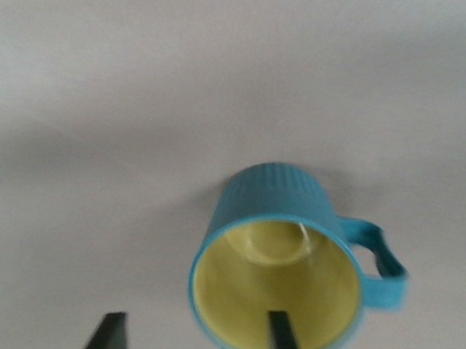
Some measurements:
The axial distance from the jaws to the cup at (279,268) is 11.9 cm.
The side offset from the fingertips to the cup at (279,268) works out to 4.9 cm to the right.
